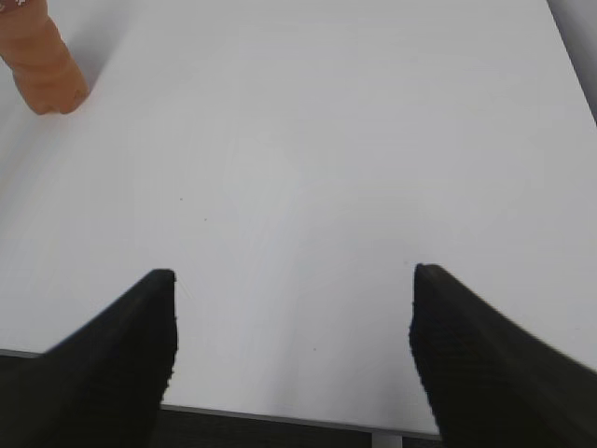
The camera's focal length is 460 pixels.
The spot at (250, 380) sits 31.9cm from the camera.
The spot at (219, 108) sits 47.9cm from the camera.
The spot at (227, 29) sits 56.1cm from the camera.
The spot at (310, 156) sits 44.1cm from the camera.
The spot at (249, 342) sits 33.5cm from the camera.
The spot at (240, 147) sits 44.7cm from the camera.
